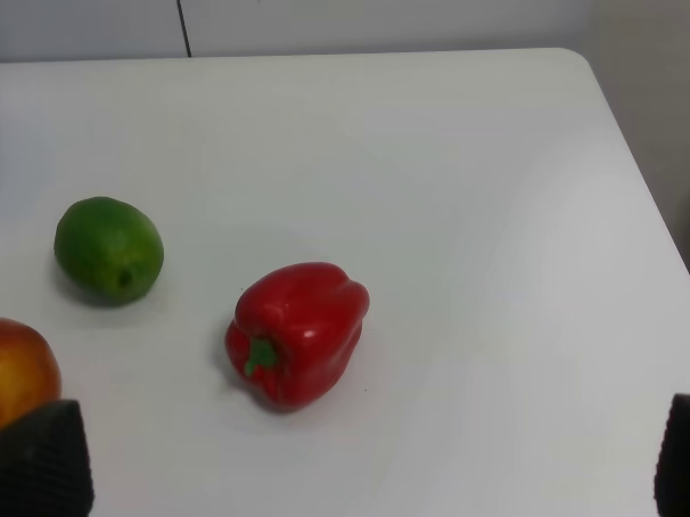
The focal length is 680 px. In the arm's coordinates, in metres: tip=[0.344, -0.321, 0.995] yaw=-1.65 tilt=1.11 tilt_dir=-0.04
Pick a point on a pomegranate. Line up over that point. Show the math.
Pomegranate: pixel (23, 371)
Where the gripper would land: below the picture
Error right in the picture ≈ -0.196 m
Error up in the picture ≈ 0.148 m
Picture right, in the arm's axes = (cos(yaw), sin(yaw)) = (cos(-1.65), sin(-1.65)) = (-0.079, -0.997)
Picture up, in the arm's axes = (-sin(yaw), cos(yaw)) = (0.997, -0.079)
Move = error right × picture right + error up × picture up = -0.196 × (-0.079, -0.997) + 0.148 × (0.997, -0.079) = (0.163, 0.184) m
Target = tip + move = (0.344, -0.321) + (0.163, 0.184) = (0.507, -0.137) m
Distance to move = √(0.163² + 0.184²) = 0.246 m
Already lined up (within 0.02 m)? 0.246 ≥ 0.02, so no
